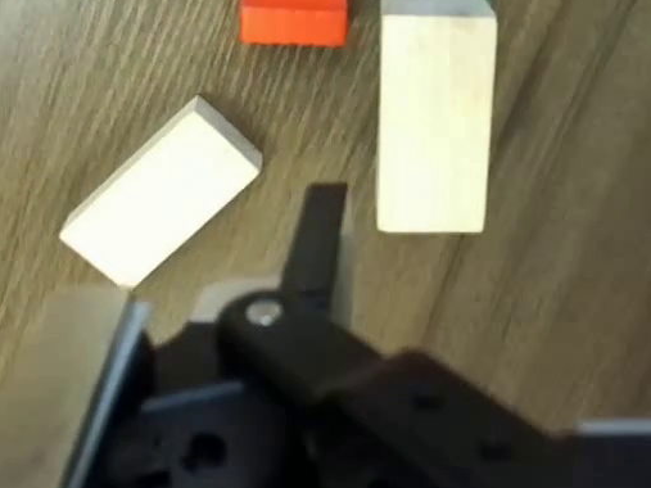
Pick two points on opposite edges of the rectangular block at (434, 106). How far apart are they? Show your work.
True size: about 3.2 cm
Opposite edges: (377, 105), (494, 108)
Apparent size = sqrt((494 - 377)^2 + (108 - 105)^2) = 117 px
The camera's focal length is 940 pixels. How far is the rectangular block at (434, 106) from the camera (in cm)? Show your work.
Distance from the camera = focal length * true size / apparent size = 940 * 3.2 / 117 = 25.7 cm
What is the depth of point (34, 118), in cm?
29.5
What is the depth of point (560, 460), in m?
0.082
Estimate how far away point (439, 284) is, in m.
0.334
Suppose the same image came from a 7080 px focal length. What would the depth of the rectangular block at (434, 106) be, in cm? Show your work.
Distance from the camera = focal length * true size / apparent size = 7080 * 3.2 / 117 = 193.6 cm
